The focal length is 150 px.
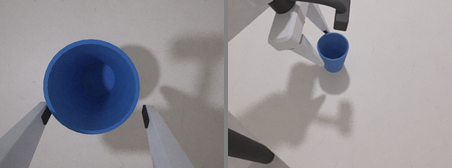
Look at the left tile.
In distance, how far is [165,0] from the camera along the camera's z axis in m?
0.177

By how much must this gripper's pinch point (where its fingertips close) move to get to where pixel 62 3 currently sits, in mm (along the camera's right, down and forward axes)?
(-48, -114, 59)

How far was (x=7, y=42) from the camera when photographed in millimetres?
176

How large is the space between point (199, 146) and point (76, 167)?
0.172 m

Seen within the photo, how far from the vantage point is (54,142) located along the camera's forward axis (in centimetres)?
19.3

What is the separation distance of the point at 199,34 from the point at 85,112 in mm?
170

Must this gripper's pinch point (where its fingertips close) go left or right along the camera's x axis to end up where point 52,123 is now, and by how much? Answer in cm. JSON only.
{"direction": "left", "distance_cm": 6.7}

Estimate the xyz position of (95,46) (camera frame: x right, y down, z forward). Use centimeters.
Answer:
(-1.2, -2.7, 10.6)

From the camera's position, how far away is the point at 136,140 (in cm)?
19.7

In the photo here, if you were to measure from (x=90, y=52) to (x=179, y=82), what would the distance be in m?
0.128

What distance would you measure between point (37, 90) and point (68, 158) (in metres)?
0.099

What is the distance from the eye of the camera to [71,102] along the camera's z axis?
13.2 cm

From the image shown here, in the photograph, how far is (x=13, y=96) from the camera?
0.602ft

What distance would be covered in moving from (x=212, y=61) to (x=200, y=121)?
0.081m

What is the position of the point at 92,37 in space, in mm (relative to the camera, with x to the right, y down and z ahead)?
(-24, -57, 179)

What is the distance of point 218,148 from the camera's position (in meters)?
0.204

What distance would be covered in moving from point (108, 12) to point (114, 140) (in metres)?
0.164

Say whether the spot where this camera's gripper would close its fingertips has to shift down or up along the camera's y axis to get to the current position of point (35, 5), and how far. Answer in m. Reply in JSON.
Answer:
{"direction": "up", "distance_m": 0.110}

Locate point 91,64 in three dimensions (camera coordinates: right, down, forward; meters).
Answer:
(-0.025, -0.025, 0.179)

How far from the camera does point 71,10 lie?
0.174m

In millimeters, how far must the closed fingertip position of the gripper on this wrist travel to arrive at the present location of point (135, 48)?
101

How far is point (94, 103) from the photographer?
0.521 feet
